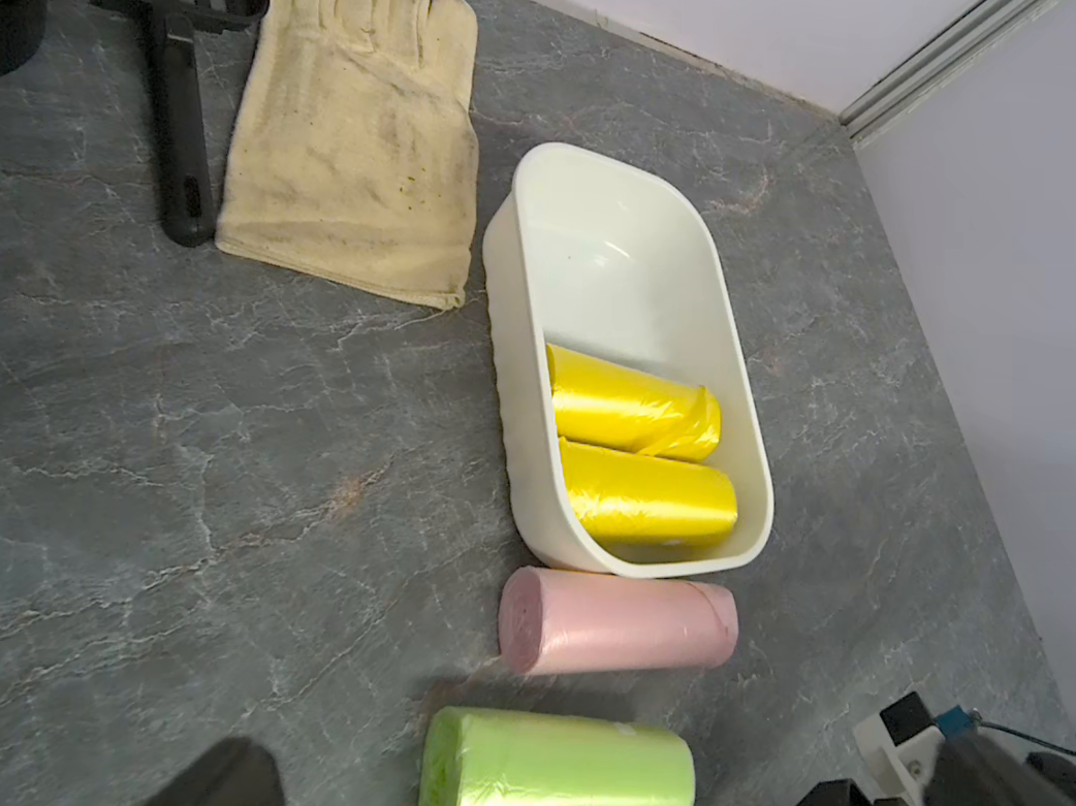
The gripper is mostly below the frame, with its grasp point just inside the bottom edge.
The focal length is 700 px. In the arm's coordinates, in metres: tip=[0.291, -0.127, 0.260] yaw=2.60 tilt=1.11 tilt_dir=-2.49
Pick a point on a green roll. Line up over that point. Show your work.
Green roll: at (531, 778)
Going straight down, the gripper lands at: (209, 793)
Offset right in the picture ≈ 0.119 m
Offset up in the picture ≈ 0.005 m
Picture right, in the arm's axes = (cos(yaw), sin(yaw)) = (cos(2.60), sin(2.60)) = (-0.857, 0.516)
Picture up, in the arm's axes = (-sin(yaw), cos(yaw)) = (-0.516, -0.857)
Move = offset right * picture right + offset up * picture up = 0.119 * (-0.857, 0.516) + 0.005 * (-0.516, -0.857) = (-0.105, 0.057) m
Goal = tip + move = (0.291, -0.127) + (-0.105, 0.057) = (0.186, -0.070) m
Length of the move = sqrt((-0.105)^2 + 0.057^2) = 0.119 m
Lined up already (within 0.02 m)? 0.119 >= 0.02, so no
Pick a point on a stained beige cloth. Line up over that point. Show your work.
Stained beige cloth: at (351, 171)
Going straight down, the gripper lands at: (209, 793)
Offset right in the picture ≈ 0.001 m
Offset up in the picture ≈ 0.290 m
Picture right, in the arm's axes = (cos(yaw), sin(yaw)) = (cos(2.60), sin(2.60)) = (-0.857, 0.516)
Picture up, in the arm's axes = (-sin(yaw), cos(yaw)) = (-0.516, -0.857)
Move = offset right * picture right + offset up * picture up = 0.001 * (-0.857, 0.516) + 0.290 * (-0.516, -0.857) = (-0.150, -0.248) m
Goal = tip + move = (0.291, -0.127) + (-0.150, -0.248) = (0.141, -0.375) m
Length of the move = sqrt((-0.150)^2 + (-0.248)^2) = 0.290 m
Lined up already (within 0.02 m)? 0.290 >= 0.02, so no
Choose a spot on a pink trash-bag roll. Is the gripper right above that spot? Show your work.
Pink trash-bag roll: at (578, 623)
Going straight down, the gripper lands at: (209, 793)
Offset right in the picture ≈ 0.140 m
Offset up in the picture ≈ 0.068 m
Picture right, in the arm's axes = (cos(yaw), sin(yaw)) = (cos(2.60), sin(2.60)) = (-0.857, 0.516)
Picture up, in the arm's axes = (-sin(yaw), cos(yaw)) = (-0.516, -0.857)
Move = offset right * picture right + offset up * picture up = 0.140 * (-0.857, 0.516) + 0.068 * (-0.516, -0.857) = (-0.155, 0.014) m
Goal = tip + move = (0.291, -0.127) + (-0.155, 0.014) = (0.136, -0.113) m
Length of the move = sqrt((-0.155)^2 + 0.014^2) = 0.156 m
Lined up (within 0.02 m)? 0.156 >= 0.02, so no
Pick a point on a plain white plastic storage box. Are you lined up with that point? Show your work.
Plain white plastic storage box: at (606, 283)
Going straight down, the gripper lands at: (209, 793)
Offset right in the picture ≈ 0.186 m
Offset up in the picture ≈ 0.300 m
Picture right, in the arm's axes = (cos(yaw), sin(yaw)) = (cos(2.60), sin(2.60)) = (-0.857, 0.516)
Picture up, in the arm's axes = (-sin(yaw), cos(yaw)) = (-0.516, -0.857)
Move = offset right * picture right + offset up * picture up = 0.186 * (-0.857, 0.516) + 0.300 * (-0.516, -0.857) = (-0.314, -0.161) m
Goal = tip + move = (0.291, -0.127) + (-0.314, -0.161) = (-0.023, -0.288) m
Length of the move = sqrt((-0.314)^2 + (-0.161)^2) = 0.353 m
Lined up (within 0.02 m)? 0.353 >= 0.02, so no
